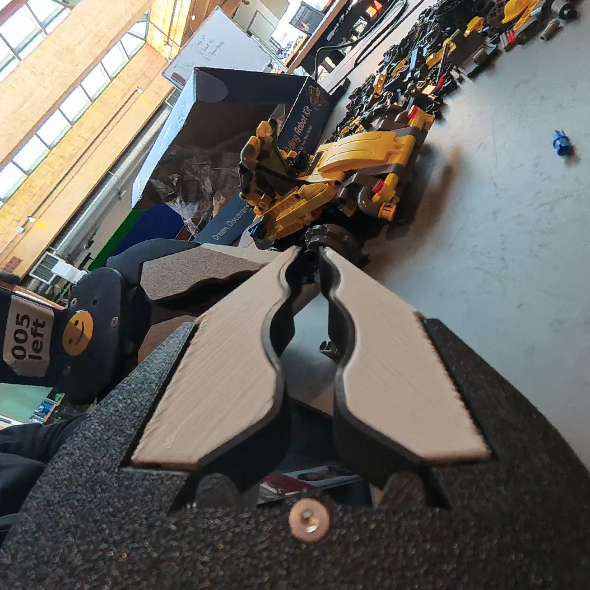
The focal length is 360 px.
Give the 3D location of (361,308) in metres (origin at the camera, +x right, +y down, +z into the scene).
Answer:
(0.019, 0.004, 0.100)

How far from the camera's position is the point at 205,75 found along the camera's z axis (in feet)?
1.56

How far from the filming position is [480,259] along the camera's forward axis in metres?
0.15

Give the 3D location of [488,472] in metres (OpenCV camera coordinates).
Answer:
(0.033, 0.030, 0.061)

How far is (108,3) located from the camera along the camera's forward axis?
4.95 meters

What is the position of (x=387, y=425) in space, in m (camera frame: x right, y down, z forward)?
(0.018, 0.025, 0.069)

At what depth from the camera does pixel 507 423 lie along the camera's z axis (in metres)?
0.07

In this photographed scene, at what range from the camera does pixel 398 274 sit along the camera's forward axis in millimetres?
196

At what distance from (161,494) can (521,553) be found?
2.09 inches

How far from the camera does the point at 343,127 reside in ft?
1.50

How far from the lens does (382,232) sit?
0.776 feet

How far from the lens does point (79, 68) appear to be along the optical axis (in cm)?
483.8

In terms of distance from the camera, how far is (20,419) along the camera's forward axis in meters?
4.21

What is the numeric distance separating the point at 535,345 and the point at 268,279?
0.287 feet
